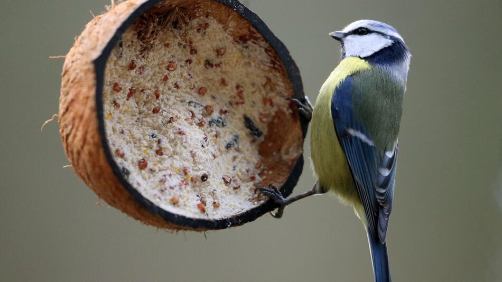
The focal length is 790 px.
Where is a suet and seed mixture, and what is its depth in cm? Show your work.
Position in the image: (192, 115)
Edges: (180, 21), (207, 218)
Size in pixels = √((207 − 180)² + (218 − 21)²) = 199 px
True size ≈ 7.9 cm
Distance from the camera = focal length × true size / size in pixels = 790 × 7.9 / 199 = 31.4 cm
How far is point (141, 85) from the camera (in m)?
0.303
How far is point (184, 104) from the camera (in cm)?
32.1
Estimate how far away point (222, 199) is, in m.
0.307
